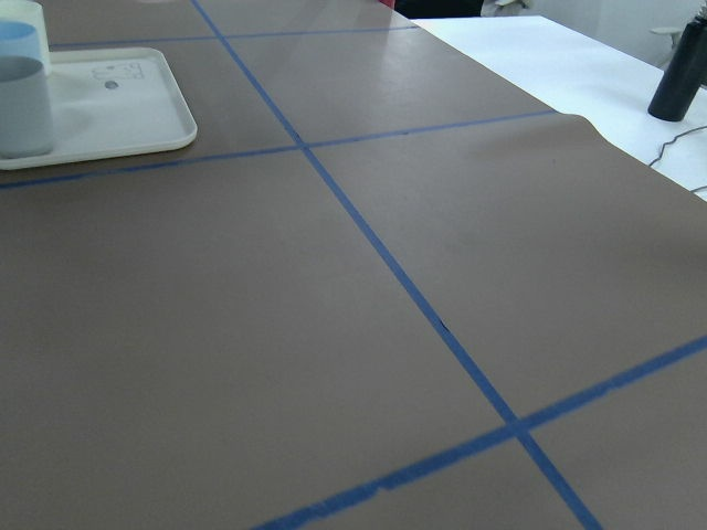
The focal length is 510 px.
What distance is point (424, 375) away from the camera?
36.3 centimetres

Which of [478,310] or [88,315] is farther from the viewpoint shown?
[478,310]

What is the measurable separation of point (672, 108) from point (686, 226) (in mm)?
627

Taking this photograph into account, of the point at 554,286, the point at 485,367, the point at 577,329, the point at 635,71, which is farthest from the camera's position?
the point at 635,71

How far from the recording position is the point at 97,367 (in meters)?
0.34

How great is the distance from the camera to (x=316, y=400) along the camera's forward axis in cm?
34.0

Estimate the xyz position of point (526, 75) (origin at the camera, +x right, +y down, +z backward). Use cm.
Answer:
(39.2, -42.9, -116.6)

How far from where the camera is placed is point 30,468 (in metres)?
0.29

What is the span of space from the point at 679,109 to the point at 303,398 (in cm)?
105.2

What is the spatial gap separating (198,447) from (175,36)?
76.3cm

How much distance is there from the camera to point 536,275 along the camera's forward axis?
0.46m

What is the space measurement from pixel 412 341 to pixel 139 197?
304 millimetres

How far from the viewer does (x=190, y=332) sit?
1.228ft

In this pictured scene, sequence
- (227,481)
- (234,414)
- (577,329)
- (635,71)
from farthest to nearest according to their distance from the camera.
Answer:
(635,71) > (577,329) > (234,414) > (227,481)

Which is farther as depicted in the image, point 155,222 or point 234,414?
point 155,222

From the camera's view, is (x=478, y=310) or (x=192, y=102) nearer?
(x=478, y=310)

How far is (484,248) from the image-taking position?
0.48m

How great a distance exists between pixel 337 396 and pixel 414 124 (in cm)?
44.4

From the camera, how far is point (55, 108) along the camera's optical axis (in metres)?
0.62

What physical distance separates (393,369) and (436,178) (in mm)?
281

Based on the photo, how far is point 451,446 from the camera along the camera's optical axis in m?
0.32

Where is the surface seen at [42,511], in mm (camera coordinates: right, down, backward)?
(-166, 133, -270)

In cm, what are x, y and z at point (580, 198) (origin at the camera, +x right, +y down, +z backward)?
(25.2, -7.3, -57.0)
